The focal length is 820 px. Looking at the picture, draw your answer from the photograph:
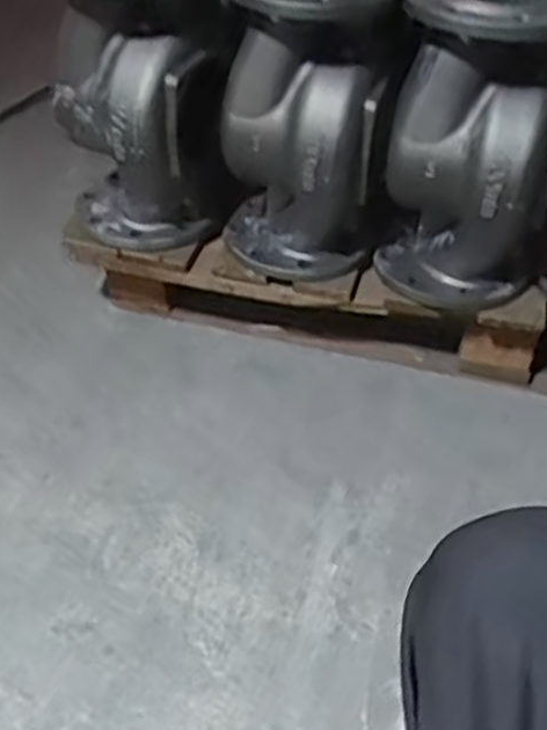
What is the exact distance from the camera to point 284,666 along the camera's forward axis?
888mm

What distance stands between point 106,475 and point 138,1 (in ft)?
1.911

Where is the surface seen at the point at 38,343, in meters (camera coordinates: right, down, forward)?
(-0.361, -0.033, 1.266)

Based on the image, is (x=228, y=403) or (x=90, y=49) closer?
(x=90, y=49)

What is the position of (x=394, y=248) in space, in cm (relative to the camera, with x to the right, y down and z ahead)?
(17.3, -16.6, 116.7)

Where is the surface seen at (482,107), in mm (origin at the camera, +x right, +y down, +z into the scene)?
(247, -304, 964)

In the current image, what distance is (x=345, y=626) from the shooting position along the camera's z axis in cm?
92.8

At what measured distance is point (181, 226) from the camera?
1.195 m

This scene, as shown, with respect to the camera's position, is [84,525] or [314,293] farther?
[314,293]

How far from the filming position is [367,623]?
93.0cm

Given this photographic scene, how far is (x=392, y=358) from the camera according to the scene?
126.3 centimetres

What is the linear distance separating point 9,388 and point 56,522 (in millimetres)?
264

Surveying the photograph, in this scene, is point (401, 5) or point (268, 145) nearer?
point (401, 5)

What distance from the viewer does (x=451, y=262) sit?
1.183 meters

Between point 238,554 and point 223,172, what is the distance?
1.845ft

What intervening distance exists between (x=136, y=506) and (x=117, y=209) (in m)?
0.439

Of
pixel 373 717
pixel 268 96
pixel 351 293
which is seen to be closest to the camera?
pixel 373 717

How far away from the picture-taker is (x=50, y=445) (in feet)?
3.651

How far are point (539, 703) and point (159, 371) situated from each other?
3.009 feet

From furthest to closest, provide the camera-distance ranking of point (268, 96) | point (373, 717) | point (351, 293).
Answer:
1. point (351, 293)
2. point (268, 96)
3. point (373, 717)

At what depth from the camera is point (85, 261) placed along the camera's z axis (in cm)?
120.9

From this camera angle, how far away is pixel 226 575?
970 millimetres

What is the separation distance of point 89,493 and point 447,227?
0.587m
